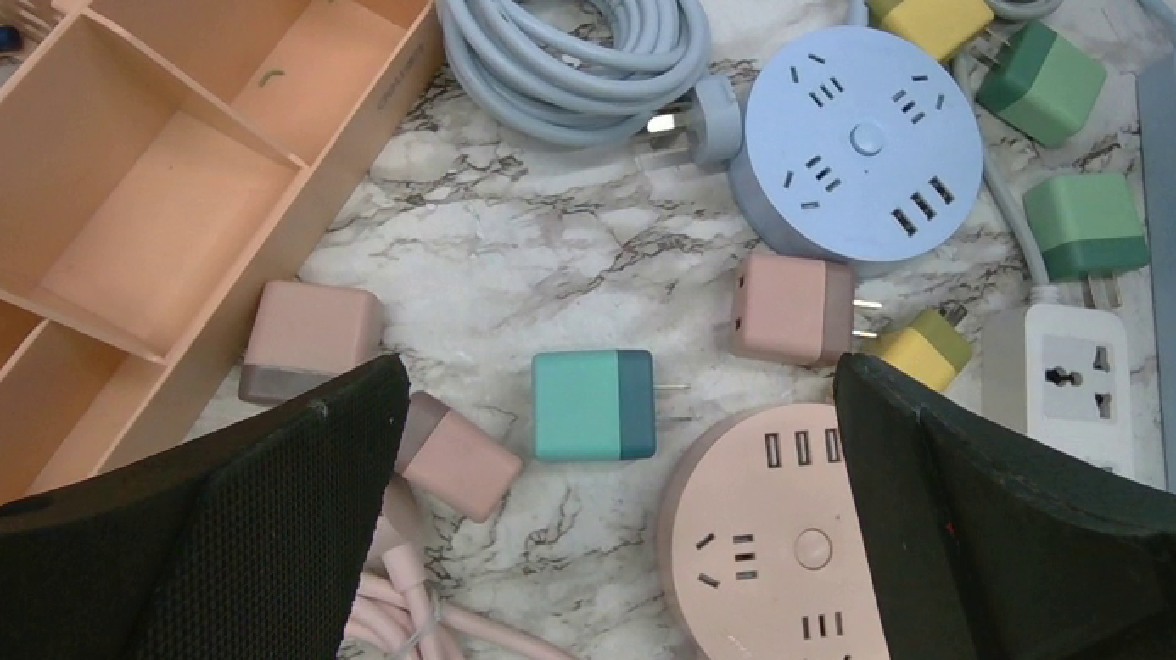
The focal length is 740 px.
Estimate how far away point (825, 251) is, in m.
0.299
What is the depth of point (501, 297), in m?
0.300
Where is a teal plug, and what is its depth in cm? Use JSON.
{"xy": [593, 387], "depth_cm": 27.2}
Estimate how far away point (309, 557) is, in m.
0.106
